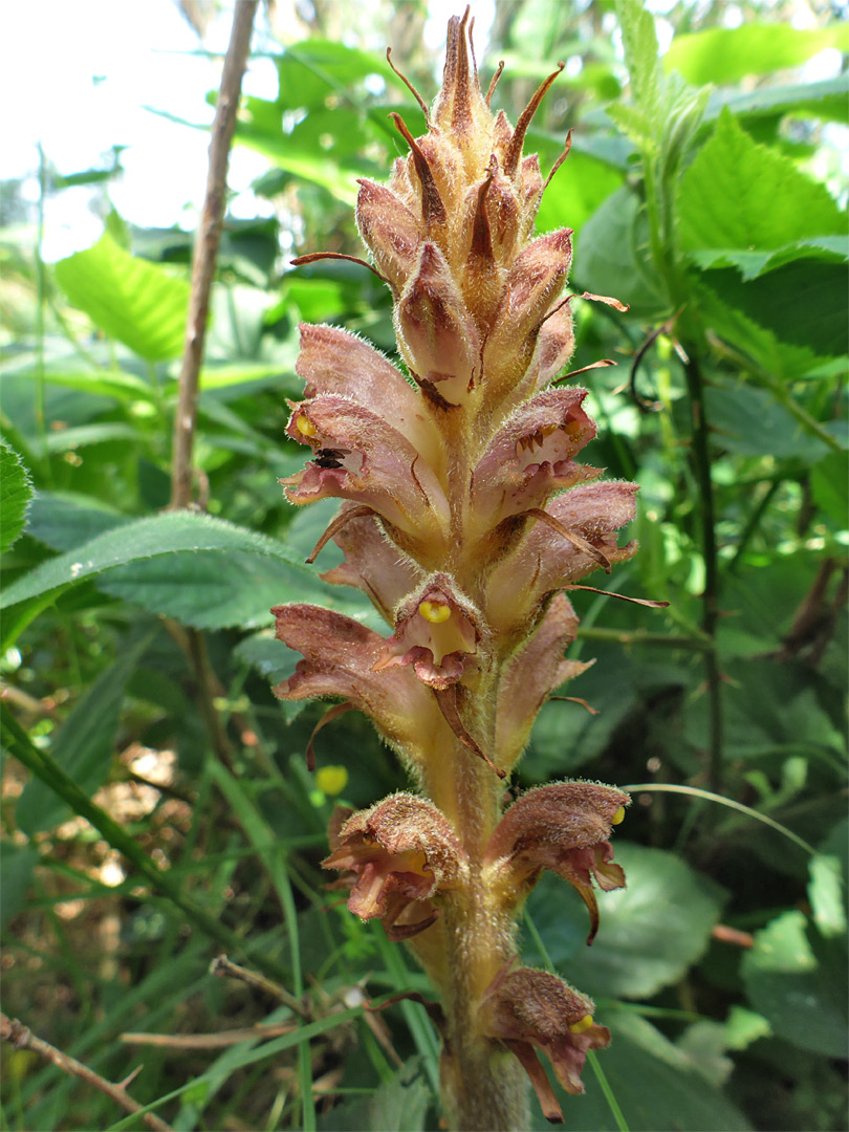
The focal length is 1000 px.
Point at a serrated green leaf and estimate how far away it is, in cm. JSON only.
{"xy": [628, 924], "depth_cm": 17.5}
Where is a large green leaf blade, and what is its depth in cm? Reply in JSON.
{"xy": [82, 745], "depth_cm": 17.3}
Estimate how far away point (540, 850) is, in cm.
11.6
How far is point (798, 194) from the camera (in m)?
0.152
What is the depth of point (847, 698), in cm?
20.1
